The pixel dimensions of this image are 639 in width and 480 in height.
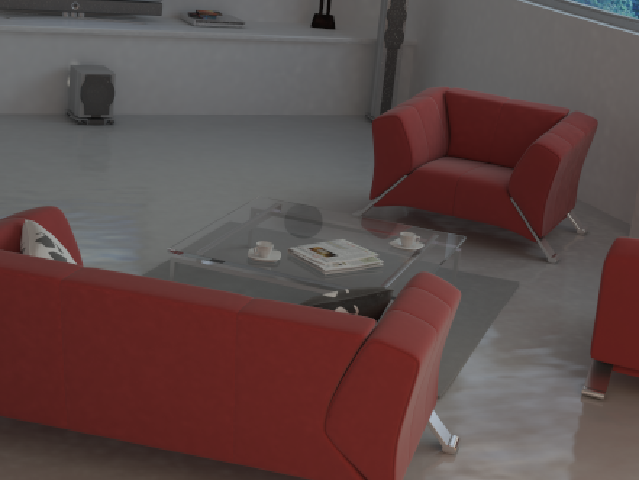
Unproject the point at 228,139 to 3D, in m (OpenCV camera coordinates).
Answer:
(-0.66, -0.73, 9.36)

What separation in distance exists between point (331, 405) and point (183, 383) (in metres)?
0.49

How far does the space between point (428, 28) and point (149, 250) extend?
4414mm

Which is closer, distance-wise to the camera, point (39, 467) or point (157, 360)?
point (157, 360)

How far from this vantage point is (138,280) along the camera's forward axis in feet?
13.9

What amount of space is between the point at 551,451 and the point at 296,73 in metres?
5.84

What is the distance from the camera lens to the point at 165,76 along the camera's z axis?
32.3ft

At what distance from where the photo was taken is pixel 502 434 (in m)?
5.09

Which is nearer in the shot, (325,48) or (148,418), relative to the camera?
(148,418)

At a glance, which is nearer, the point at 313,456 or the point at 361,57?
the point at 313,456

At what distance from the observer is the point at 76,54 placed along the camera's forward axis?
374 inches

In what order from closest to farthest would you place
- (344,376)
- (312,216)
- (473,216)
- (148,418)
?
(344,376), (148,418), (312,216), (473,216)

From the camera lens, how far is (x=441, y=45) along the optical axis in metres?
10.3

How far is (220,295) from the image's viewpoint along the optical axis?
4.20m

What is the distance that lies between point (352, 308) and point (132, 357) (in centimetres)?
75

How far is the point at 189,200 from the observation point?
25.5ft

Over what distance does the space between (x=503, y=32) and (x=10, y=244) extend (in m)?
5.60

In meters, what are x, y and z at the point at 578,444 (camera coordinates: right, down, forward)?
(1.03, 0.81, 5.07)

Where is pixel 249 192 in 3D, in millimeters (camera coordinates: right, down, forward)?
(-433, -301, 8092)

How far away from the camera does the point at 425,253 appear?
629 centimetres

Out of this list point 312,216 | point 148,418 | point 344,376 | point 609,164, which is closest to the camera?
point 344,376

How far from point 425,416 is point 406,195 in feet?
9.72

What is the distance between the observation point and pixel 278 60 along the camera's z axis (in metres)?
10.2
